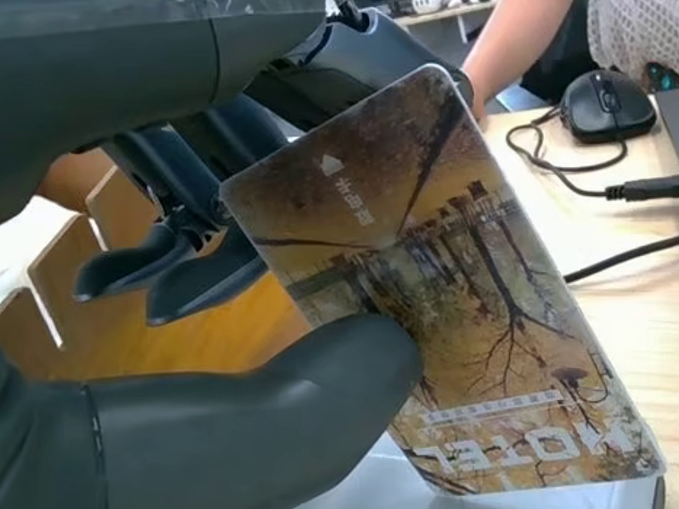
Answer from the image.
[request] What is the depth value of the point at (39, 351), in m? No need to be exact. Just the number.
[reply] 0.17
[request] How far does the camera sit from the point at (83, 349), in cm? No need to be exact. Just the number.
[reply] 18
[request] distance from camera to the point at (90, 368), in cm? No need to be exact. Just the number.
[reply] 18
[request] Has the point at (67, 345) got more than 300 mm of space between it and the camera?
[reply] no
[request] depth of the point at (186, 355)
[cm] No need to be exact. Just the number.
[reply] 20
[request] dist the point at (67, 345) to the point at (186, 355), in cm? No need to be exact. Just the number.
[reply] 4
